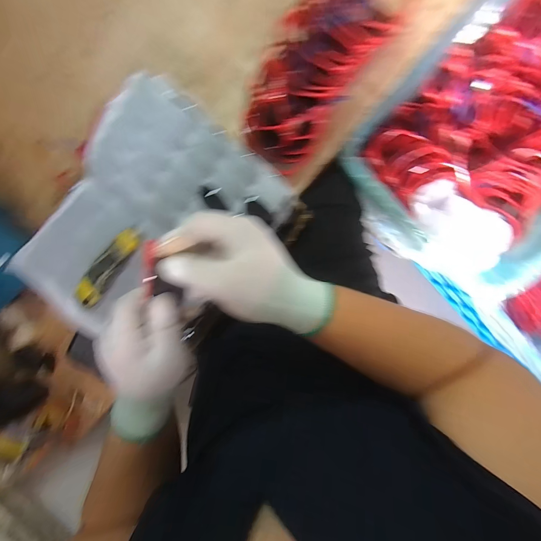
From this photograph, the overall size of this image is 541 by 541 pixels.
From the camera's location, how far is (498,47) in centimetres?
58.4

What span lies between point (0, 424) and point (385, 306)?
0.716 metres

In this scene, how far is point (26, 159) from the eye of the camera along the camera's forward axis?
1.575 ft

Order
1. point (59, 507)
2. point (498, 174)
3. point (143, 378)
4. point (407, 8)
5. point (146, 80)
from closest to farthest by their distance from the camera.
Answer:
1. point (143, 378)
2. point (146, 80)
3. point (407, 8)
4. point (59, 507)
5. point (498, 174)

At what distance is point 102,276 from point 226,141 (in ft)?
0.915

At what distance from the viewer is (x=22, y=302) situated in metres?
0.507

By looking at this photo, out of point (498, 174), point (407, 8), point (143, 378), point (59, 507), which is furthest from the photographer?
point (498, 174)

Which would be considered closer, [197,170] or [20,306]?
[197,170]

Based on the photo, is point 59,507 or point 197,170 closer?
point 197,170

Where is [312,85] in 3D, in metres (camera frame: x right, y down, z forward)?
(0.063, -0.279, 0.372)

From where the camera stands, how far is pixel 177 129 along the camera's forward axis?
1.198 feet

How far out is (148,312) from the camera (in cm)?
21.2

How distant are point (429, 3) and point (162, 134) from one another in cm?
48.3

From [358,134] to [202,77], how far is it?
30.7 cm

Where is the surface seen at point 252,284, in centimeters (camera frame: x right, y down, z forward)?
(-1.4, 1.2, 20.1)

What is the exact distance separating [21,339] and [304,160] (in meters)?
0.699

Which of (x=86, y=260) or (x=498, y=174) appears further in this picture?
(x=498, y=174)

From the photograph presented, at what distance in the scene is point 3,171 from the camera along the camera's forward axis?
484mm

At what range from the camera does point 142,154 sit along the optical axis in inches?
14.45

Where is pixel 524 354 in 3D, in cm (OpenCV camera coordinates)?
(86.1, 28.5, 83.6)

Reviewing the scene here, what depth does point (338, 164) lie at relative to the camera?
0.479 meters

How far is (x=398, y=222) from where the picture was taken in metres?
0.500

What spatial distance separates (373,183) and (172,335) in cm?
44.9
